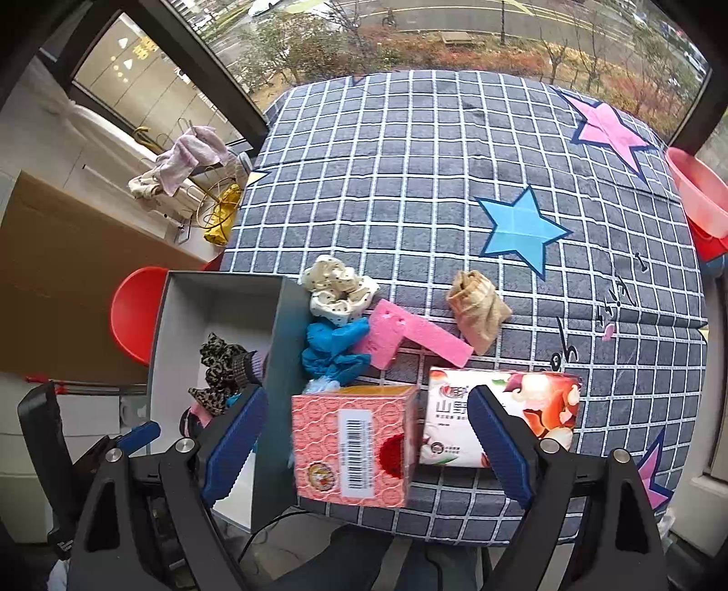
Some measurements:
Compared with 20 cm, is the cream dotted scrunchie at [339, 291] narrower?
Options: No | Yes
Yes
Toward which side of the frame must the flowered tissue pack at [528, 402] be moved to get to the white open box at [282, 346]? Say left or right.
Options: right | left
left
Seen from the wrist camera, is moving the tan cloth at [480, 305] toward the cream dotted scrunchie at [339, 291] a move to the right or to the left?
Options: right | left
left
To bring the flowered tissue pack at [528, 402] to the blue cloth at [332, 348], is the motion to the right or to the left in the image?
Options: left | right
left
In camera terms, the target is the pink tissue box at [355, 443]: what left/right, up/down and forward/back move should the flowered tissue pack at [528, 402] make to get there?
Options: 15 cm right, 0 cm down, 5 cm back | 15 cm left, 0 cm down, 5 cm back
15 cm left, 0 cm down, 5 cm back
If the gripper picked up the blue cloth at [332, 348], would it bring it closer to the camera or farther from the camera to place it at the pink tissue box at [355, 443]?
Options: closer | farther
closer
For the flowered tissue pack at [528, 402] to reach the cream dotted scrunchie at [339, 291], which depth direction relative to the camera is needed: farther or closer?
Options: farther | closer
farther
